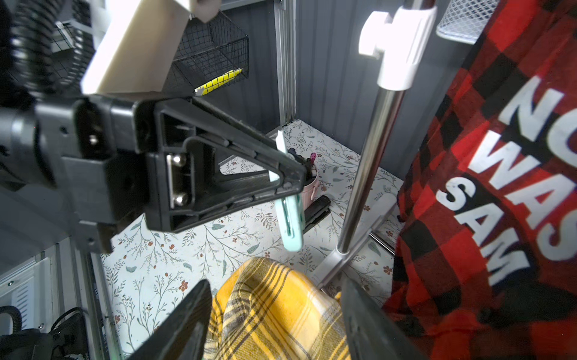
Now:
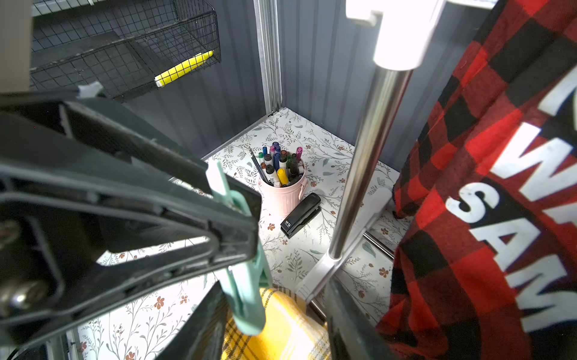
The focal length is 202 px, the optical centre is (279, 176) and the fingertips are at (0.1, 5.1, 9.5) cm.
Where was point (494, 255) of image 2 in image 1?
[472, 234]
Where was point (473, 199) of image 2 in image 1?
[457, 191]
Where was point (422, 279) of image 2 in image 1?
[417, 261]
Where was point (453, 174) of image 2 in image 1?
[441, 172]
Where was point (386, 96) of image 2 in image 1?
[386, 109]
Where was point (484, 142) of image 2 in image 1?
[464, 145]
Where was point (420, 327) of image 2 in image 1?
[416, 302]
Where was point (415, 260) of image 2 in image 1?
[412, 246]
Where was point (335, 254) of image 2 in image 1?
[343, 248]
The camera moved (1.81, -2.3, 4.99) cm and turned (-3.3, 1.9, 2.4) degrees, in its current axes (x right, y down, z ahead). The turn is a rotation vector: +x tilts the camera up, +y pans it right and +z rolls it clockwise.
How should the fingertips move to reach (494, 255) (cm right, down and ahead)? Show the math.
Same point in image 1: (472, 234)
Lens distortion: small
Corrected for the turn = (472, 234) rotated by (3.3, -1.9, -2.4) degrees = (459, 212)
Shift in y = 212 − 255 = -43 px
Pixels from centre = 212 − 176 = 36 px
Depth = (focal length × move down − pixels from centre × move ahead) / shift = (202 × (-2.3) − 36 × 4.99) / (-43) = (-464.6 − 179.64) / (-43) = -644.24 / (-43) = 15.0 cm
Right of the camera ≈ 16.0 cm
Down from the camera ≈ 5.4 cm
Offset = (right, down, depth) − fingertips = (16.0, 5.4, 15.0) − (0.1, 5.1, 9.5) = (15.9, 0.3, 5.5) cm
If I closed now, would that point be between the fingertips? no
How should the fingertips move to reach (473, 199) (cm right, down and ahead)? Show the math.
Same point in image 1: (457, 191)
Lens distortion: small
Corrected for the turn = (457, 191) rotated by (3.3, -1.9, -2.4) degrees = (445, 172)
Shift in x = 445 − 473 = -28 px
Pixels from centre = 445 − 279 = 166 px
Depth = (focal length × move right − pixels from centre × move ahead) / shift = (202 × 1.81 − 166 × 4.99) / (-28) = (365.62 − 828.34) / (-28) = -462.72 / (-28) = 16.5 cm
Right of the camera ≈ 15.9 cm
Down from the camera ≈ 1.7 cm
Offset = (right, down, depth) − fingertips = (15.9, 1.7, 16.5) − (0.1, 5.1, 9.5) = (15.8, -3.4, 7.0) cm
If I closed now, would that point be between the fingertips? no
